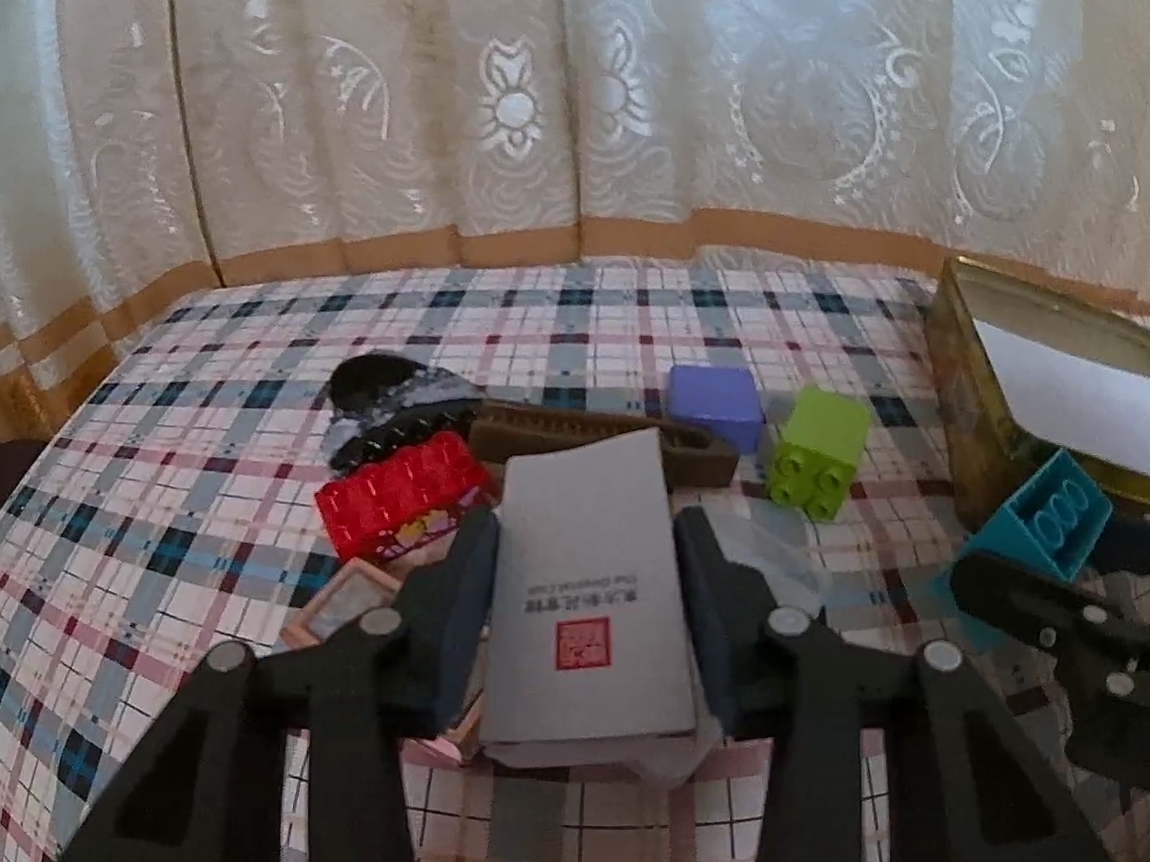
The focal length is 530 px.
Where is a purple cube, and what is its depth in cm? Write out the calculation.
Location: (715, 402)
Edges: (666, 402), (764, 415)
Size in pixels = √((764 − 666)² + (415 − 402)²) = 99 px
Real size ≈ 4.2 cm
Depth = focal length × real size ÷ size in pixels = 530 × 4.2 ÷ 99 = 22.5 cm
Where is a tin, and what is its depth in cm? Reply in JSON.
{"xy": [980, 392], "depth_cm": 18.4}
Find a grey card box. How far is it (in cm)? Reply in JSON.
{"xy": [586, 592], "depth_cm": 10.3}
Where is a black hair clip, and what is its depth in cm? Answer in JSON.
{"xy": [398, 392], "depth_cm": 21.2}
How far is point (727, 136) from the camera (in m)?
0.337
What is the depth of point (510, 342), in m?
0.293
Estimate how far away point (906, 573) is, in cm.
16.3
